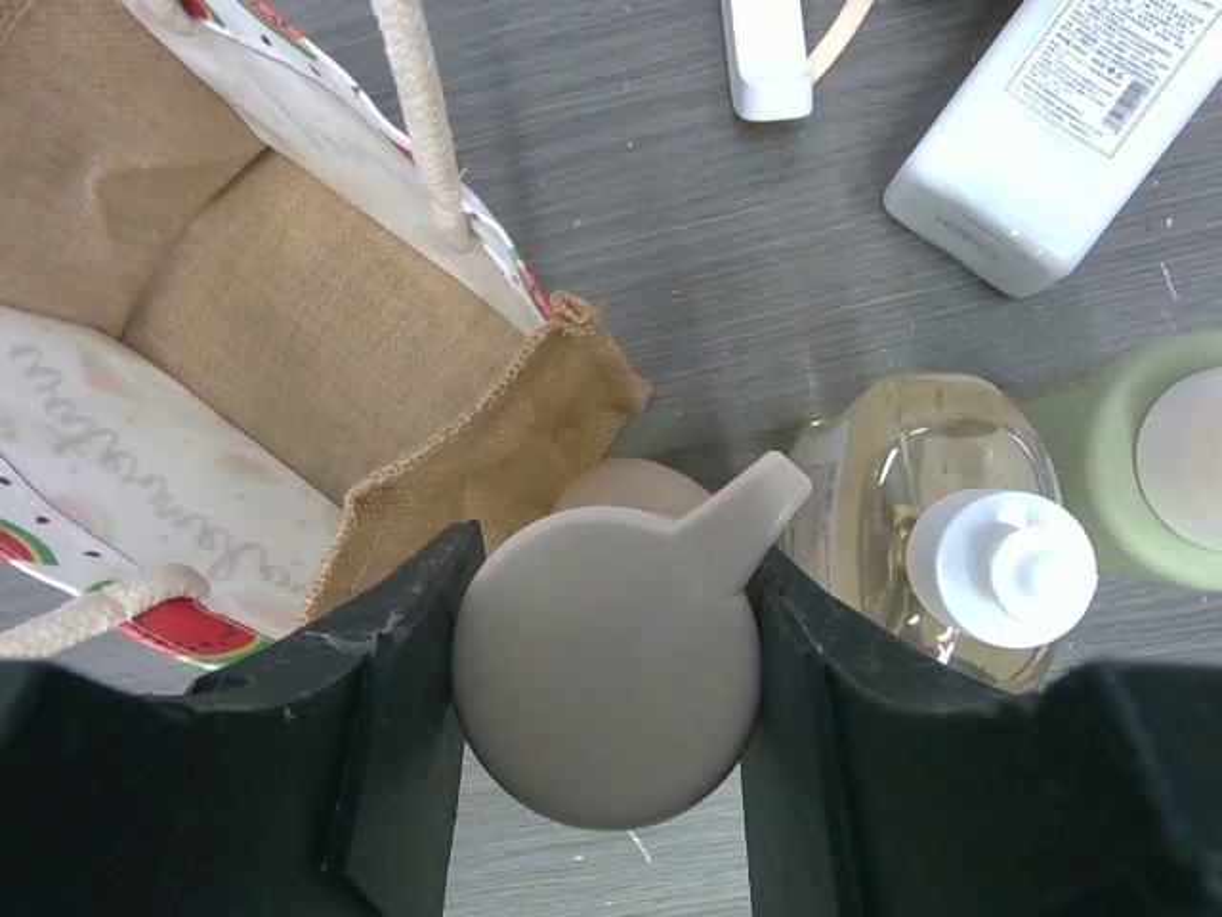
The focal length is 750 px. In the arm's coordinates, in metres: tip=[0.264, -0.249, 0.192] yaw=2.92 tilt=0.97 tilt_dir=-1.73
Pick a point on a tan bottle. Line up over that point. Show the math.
Tan bottle: at (936, 526)
Spot straight below the gripper: (599, 547)
Offset right in the picture ≈ 0.068 m
Offset up in the picture ≈ 0.005 m
Picture right, in the arm's axes = (cos(yaw), sin(yaw)) = (cos(2.92), sin(2.92)) = (-0.976, 0.220)
Picture up, in the arm's axes = (-sin(yaw), cos(yaw)) = (-0.220, -0.976)
Move = offset right * picture right + offset up * picture up = 0.068 * (-0.976, 0.220) + 0.005 * (-0.220, -0.976) = (-0.067, 0.010) m
Target = tip + move = (0.264, -0.249) + (-0.067, 0.010) = (0.197, -0.239) m
Distance to move = sqrt((-0.067)^2 + 0.010^2) = 0.068 m
Already lined up (within 0.02 m)? 0.068 >= 0.02, so no
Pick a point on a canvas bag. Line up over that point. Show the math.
Canvas bag: at (287, 358)
Spot straight below the gripper: (599, 547)
Offset right in the picture ≈ -0.162 m
Offset up in the picture ≈ 0.079 m
Picture right, in the arm's axes = (cos(yaw), sin(yaw)) = (cos(2.92), sin(2.92)) = (-0.976, 0.220)
Picture up, in the arm's axes = (-sin(yaw), cos(yaw)) = (-0.220, -0.976)
Move = offset right * picture right + offset up * picture up = -0.162 * (-0.976, 0.220) + 0.079 * (-0.220, -0.976) = (0.141, -0.113) m
Target = tip + move = (0.264, -0.249) + (0.141, -0.113) = (0.405, -0.362) m
Distance to move = sqrt(0.141^2 + (-0.113)^2) = 0.181 m
Already lined up (within 0.02 m)? 0.181 >= 0.02, so no
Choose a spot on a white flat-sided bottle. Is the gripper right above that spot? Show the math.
White flat-sided bottle: at (1083, 90)
Spot straight below the gripper: (599, 547)
Offset right in the picture ≈ 0.166 m
Offset up in the picture ≈ 0.165 m
Picture right, in the arm's axes = (cos(yaw), sin(yaw)) = (cos(2.92), sin(2.92)) = (-0.976, 0.220)
Picture up, in the arm's axes = (-sin(yaw), cos(yaw)) = (-0.220, -0.976)
Move = offset right * picture right + offset up * picture up = 0.166 * (-0.976, 0.220) + 0.165 * (-0.220, -0.976) = (-0.198, -0.125) m
Target = tip + move = (0.264, -0.249) + (-0.198, -0.125) = (0.066, -0.374) m
Distance to move = sqrt((-0.198)^2 + (-0.125)^2) = 0.234 m
Lined up (within 0.02 m)? 0.234 >= 0.02, so no
